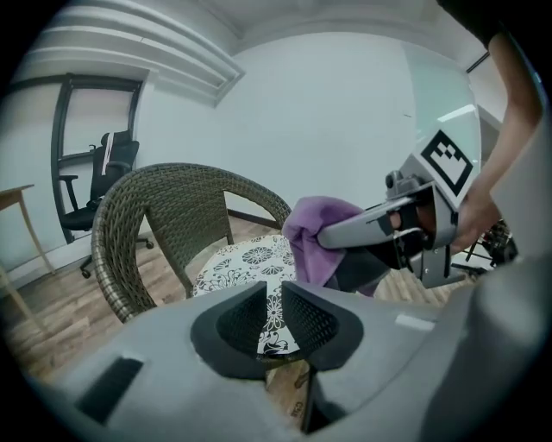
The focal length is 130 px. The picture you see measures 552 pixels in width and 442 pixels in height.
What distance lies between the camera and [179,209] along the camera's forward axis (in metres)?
0.294

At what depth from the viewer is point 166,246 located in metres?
0.238

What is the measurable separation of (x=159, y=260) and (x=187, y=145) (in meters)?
1.438

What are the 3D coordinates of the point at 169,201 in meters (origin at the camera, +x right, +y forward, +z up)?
(-0.259, 0.262, 0.040)

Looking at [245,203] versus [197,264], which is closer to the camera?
[197,264]

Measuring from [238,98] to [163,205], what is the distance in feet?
6.192

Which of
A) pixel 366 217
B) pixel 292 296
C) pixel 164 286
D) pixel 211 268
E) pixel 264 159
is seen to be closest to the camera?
pixel 292 296

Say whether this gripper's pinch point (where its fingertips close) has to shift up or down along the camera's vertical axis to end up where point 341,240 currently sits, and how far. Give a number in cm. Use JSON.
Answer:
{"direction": "up", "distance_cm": 3.0}

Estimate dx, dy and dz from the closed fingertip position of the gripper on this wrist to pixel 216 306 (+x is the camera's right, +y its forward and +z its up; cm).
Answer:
(-4.3, -4.7, 0.2)

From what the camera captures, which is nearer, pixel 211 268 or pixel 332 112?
pixel 211 268

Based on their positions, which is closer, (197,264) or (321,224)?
(321,224)

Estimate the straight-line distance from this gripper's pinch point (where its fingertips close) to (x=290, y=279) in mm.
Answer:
251

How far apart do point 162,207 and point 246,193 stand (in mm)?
303

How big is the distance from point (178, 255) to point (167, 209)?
0.112 metres

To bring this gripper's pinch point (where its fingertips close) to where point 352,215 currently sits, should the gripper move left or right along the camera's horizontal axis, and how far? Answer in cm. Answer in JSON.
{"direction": "right", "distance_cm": 7.7}

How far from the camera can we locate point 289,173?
1.329 metres

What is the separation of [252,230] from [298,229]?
138.7 cm

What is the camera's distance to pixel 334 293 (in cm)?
7.6

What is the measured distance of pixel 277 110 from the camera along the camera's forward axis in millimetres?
1181

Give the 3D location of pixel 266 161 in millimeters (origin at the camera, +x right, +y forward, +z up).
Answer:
(-124, 1405, 635)

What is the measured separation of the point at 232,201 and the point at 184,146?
99.5 centimetres

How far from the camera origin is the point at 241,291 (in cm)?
8.5

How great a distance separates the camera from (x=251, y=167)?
4.938ft

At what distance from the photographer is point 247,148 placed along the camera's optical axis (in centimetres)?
145.4

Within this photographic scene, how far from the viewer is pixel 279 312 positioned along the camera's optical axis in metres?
0.234

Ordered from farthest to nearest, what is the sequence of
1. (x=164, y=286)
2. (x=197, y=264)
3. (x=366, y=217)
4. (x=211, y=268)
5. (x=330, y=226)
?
(x=197, y=264) → (x=164, y=286) → (x=211, y=268) → (x=330, y=226) → (x=366, y=217)

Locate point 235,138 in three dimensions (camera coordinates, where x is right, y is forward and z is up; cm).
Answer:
(-52.9, 149.2, 102.4)
